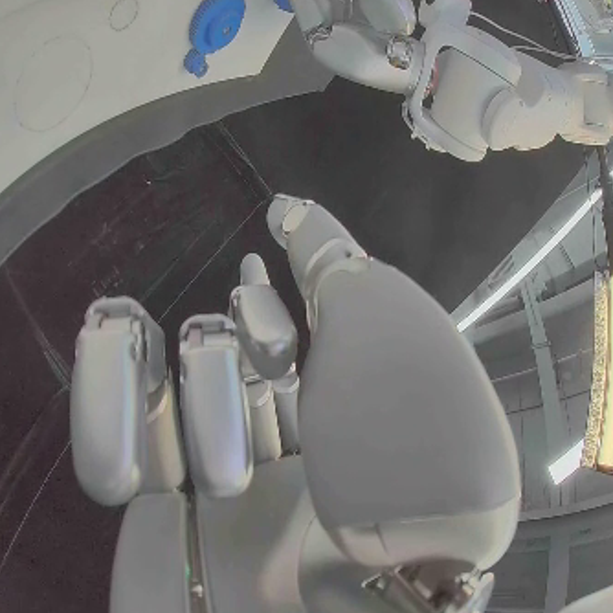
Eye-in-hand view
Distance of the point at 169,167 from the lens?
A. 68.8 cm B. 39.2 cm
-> A.
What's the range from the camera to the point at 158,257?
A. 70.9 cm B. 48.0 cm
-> A.
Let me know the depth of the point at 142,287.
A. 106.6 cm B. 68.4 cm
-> B.
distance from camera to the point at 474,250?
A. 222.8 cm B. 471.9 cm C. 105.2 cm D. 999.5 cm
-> C.
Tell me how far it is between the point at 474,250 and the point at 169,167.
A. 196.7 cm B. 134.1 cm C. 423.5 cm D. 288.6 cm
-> B.
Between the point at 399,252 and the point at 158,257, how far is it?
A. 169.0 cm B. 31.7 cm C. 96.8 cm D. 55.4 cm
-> C.
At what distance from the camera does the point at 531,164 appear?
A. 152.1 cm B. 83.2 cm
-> B.
